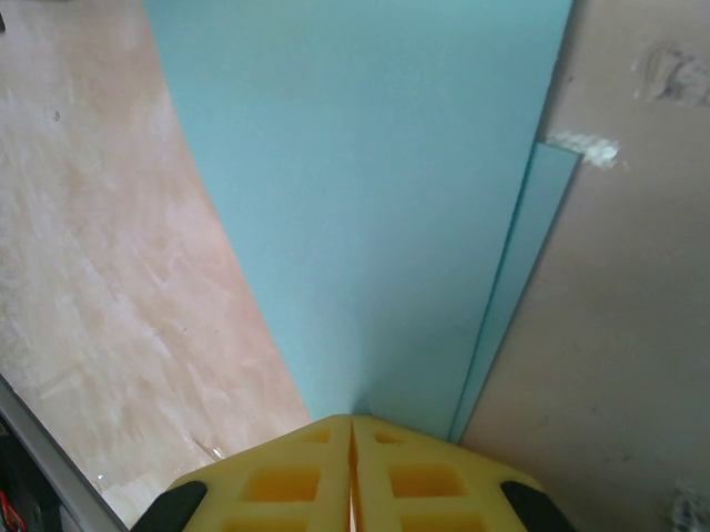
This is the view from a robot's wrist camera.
Operator: In this picture, how far from the camera is the paper @ (377,200)? A rough figure will do. Spell it out.
Robot: eight centimetres
Operator: Give me the range from the camera to the surface at (369,300). A rough figure will do. Spell it out.
Robot: eight centimetres
Operator: Give me the range from the camera to the surface at (17,210). A rough figure will do. Spell it out.
Robot: twenty centimetres
Operator: Can you tell me whether the surface at (590,469) or the surface at (261,16) is closer to the camera?
Robot: the surface at (590,469)
Operator: How far off is the surface at (47,287) from whoever took this picture? A rough figure will do. Spell it out.
Robot: twenty centimetres
